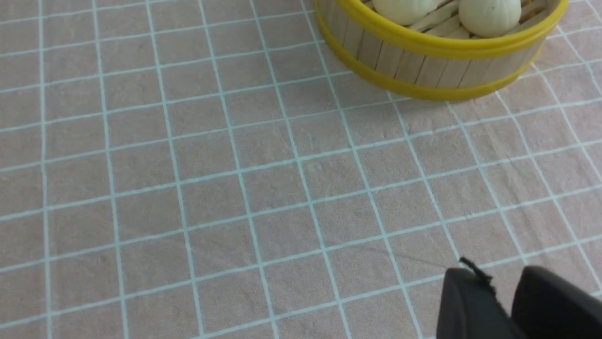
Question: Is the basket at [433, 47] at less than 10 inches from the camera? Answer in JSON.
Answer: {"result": false}

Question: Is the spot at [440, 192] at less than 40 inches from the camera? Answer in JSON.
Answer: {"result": true}

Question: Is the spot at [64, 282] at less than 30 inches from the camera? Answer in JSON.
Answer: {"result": true}

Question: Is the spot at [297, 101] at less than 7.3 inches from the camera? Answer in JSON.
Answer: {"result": false}

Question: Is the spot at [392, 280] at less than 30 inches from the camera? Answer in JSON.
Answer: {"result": true}

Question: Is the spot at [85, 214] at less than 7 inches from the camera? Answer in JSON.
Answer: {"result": false}

